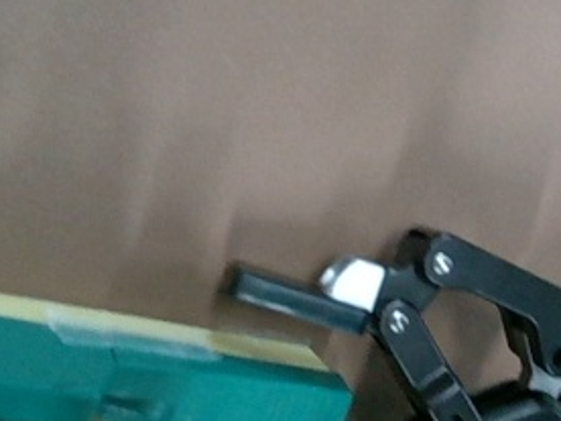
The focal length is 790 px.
(1) Q: distance between the spot at (208, 405) and the spot at (45, 159)?
A: 12.0 centimeters B: 7.0 centimeters
Solution: B: 7.0 centimeters
(2) i need the depth for the spot at (45, 159)
A: 11.2 centimeters B: 19.6 centimeters
Solution: B: 19.6 centimeters
(3) Can you tell me which is farther away, the spot at (366, 344) or the spot at (76, 129)?
A: the spot at (76, 129) B: the spot at (366, 344)
Solution: B: the spot at (366, 344)
(4) Depth to the spot at (208, 405), please.
A: 12.5 centimeters B: 8.1 centimeters C: 19.2 centimeters
Solution: C: 19.2 centimeters
